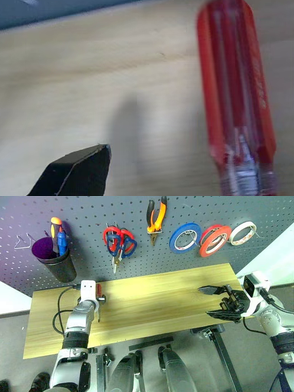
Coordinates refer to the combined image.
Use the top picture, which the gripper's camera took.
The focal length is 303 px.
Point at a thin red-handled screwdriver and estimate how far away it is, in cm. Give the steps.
Position in the image: (235, 111)
Edges: (212, 156), (276, 148)
Apparent size = sqrt((276 - 212)**2 + (156 - 148)**2) = 64 px
True size ~ 2.4 cm
Depth = focal length * true size / apparent size = 303 * 2.4 / 64 = 11.4 cm
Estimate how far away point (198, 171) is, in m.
0.120
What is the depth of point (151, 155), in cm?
12.6
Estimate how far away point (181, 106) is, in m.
0.128
